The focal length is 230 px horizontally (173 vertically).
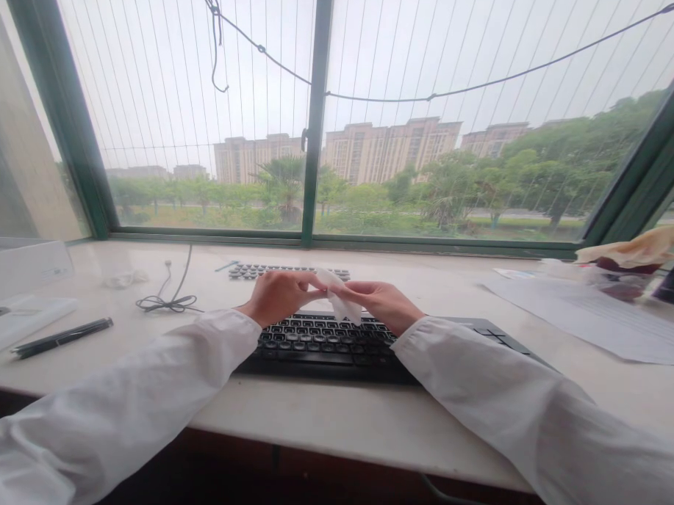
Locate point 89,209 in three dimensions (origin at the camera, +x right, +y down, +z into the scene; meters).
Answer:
(-1.069, -0.255, 0.761)

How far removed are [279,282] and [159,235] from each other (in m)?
0.92

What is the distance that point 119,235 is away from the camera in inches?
34.01

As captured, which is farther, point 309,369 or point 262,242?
point 262,242

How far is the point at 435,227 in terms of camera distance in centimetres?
699.2

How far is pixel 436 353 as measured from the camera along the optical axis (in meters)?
0.26

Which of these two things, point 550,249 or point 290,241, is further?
point 550,249

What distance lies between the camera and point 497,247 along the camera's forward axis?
101.8cm

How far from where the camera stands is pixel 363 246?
931 mm

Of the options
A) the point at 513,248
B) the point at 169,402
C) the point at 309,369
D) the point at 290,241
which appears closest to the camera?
the point at 169,402

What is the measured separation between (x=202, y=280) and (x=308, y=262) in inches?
12.81

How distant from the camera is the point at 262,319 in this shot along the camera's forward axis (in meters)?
0.28

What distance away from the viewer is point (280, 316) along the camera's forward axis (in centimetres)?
29.1

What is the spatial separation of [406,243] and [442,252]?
5.35 inches

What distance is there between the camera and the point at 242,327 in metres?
0.25

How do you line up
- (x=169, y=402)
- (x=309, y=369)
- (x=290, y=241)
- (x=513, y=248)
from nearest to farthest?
(x=169, y=402) → (x=309, y=369) → (x=290, y=241) → (x=513, y=248)

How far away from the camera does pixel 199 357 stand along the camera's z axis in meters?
0.21

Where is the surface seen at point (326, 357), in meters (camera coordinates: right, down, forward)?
(-0.014, 0.176, 0.292)

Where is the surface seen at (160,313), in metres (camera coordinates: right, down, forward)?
(-0.317, 0.148, 0.348)

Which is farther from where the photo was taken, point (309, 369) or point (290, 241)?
point (290, 241)

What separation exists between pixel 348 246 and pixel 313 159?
0.42 m

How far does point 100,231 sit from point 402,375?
1.32 metres

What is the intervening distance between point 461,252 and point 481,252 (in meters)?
0.07
